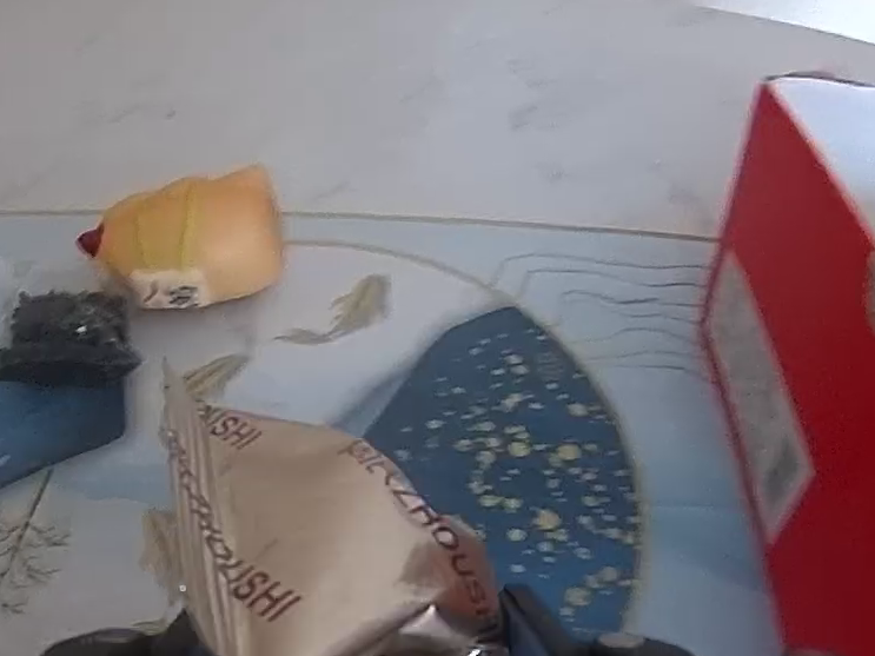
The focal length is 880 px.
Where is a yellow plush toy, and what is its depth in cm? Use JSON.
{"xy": [193, 240], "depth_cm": 30.3}
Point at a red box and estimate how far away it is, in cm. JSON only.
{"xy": [854, 401], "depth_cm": 19.6}
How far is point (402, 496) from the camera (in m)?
0.133
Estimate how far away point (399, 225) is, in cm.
37.0
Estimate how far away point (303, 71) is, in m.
0.472
